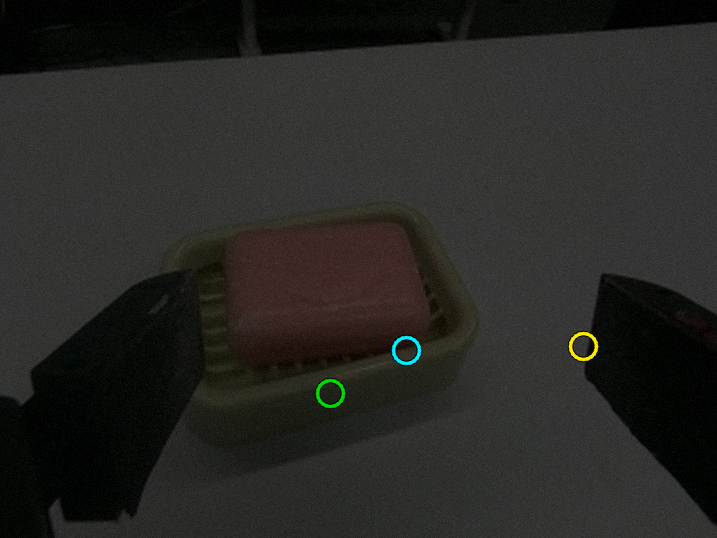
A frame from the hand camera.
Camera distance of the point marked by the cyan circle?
About 18.7 centimetres.
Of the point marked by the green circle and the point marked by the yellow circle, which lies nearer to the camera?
The point marked by the green circle, by the look of it.
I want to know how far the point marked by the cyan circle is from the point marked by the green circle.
roughly 3.3 centimetres
